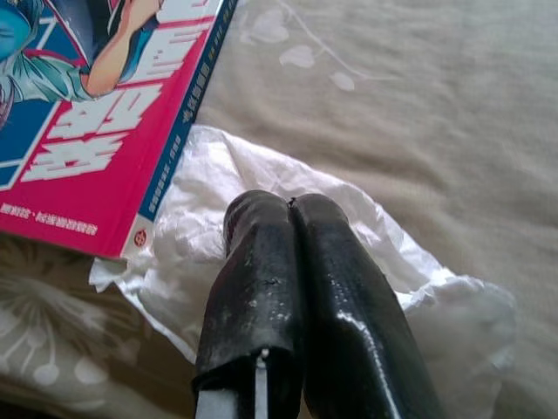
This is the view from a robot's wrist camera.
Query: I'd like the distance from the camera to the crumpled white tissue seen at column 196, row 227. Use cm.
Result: It's roughly 13.1 centimetres from the lens.
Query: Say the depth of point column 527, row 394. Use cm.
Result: Depth: 11.1 centimetres.
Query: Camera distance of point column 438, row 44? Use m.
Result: 0.160 metres or so.
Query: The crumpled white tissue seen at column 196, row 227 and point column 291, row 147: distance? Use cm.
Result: Around 4.9 centimetres.
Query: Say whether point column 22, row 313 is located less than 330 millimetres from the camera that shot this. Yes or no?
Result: yes
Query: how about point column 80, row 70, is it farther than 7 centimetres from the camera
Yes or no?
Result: yes
